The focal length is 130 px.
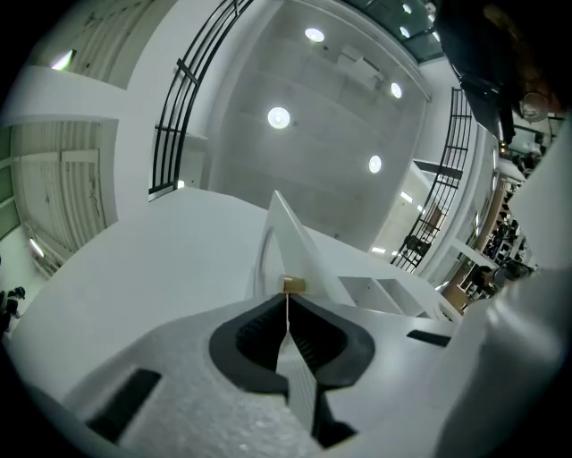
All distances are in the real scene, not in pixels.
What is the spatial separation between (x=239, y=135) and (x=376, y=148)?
14.641ft

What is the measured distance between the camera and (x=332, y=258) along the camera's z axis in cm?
133.2

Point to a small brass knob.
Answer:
[292, 284]

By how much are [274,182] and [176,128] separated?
321.5cm

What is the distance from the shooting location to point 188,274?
1.998 ft

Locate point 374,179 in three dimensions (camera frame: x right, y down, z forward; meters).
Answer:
(3.198, -1.789, 4.222)

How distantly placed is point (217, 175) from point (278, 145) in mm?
2012

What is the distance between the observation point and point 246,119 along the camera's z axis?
10.336 ft

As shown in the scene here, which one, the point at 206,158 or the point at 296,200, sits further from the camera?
the point at 296,200

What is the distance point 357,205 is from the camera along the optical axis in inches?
184.98

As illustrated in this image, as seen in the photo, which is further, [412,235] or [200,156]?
[412,235]

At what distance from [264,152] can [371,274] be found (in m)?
4.062

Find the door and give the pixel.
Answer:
(299, 247)

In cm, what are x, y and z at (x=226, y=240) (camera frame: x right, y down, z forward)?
(-47.7, 9.1, 102.3)

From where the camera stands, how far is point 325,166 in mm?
4138

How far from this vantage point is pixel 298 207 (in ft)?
15.820

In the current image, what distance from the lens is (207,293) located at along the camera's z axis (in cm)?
56.1

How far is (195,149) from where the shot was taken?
2815mm
